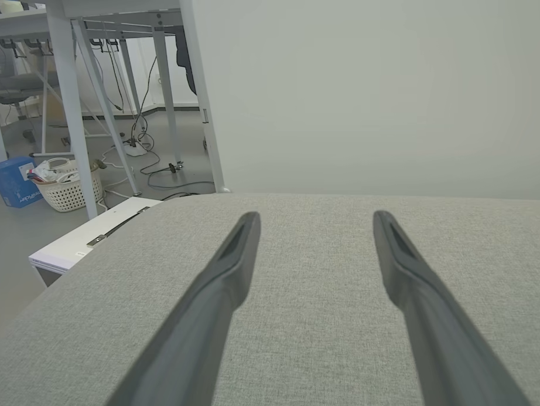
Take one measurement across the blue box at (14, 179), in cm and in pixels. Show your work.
Actual size ≈ 23.7 cm
Edge pixels: (9, 159), (23, 207)
Size in pixels = √((23 − 9)² + (207 − 159)²) = 50 px
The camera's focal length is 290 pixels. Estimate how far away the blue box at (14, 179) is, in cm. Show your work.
Distance from the camera = focal length × actual size ÷ size in pixels = 290 × 23.7 ÷ 50 = 137.5 cm
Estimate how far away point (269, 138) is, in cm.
70.8
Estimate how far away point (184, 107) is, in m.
2.748
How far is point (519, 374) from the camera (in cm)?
20.8
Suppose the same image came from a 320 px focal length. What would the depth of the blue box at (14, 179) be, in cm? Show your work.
Distance from the camera = focal length × actual size ÷ size in pixels = 320 × 23.7 ÷ 50 = 151.7 cm
